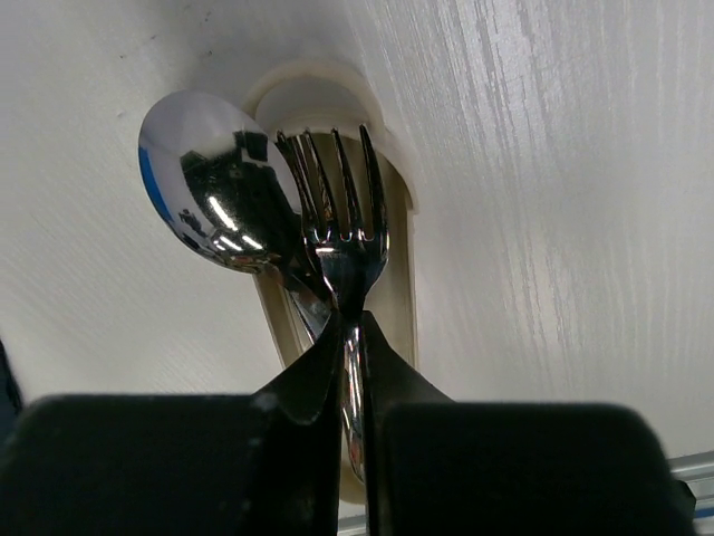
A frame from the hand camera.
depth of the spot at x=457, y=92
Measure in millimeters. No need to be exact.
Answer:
~116 mm
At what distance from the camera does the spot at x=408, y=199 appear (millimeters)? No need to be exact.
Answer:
~134 mm
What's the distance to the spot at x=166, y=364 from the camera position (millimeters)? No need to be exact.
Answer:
~184 mm
